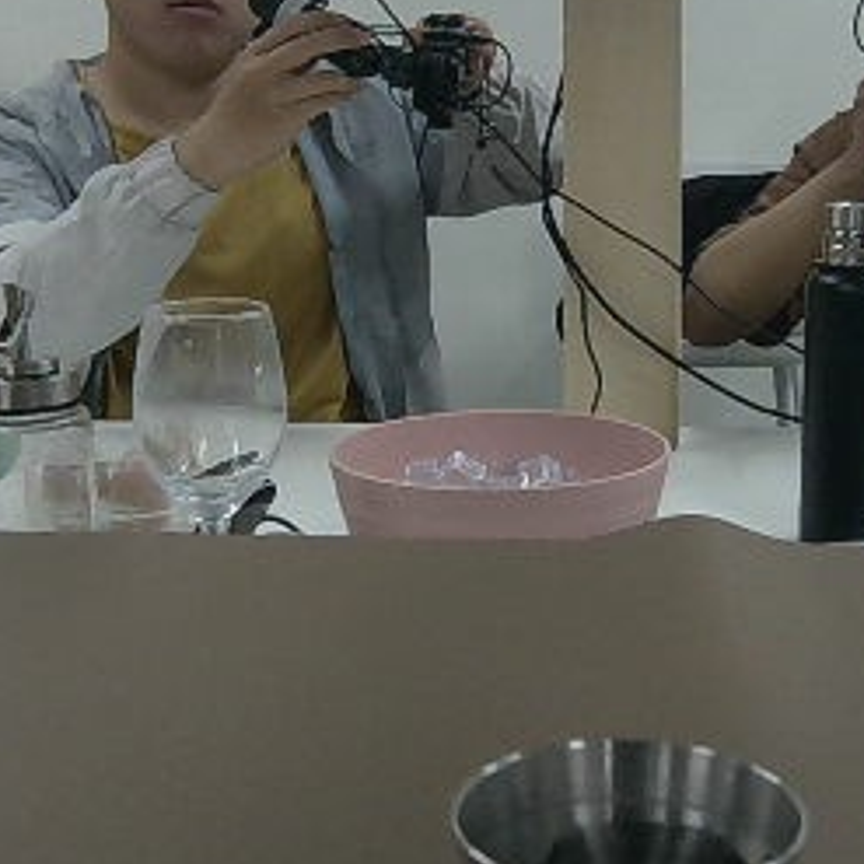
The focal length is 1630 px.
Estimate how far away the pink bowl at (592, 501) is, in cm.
88.5
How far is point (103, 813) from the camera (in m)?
0.469
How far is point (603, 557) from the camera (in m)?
0.693
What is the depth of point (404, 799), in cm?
47.6
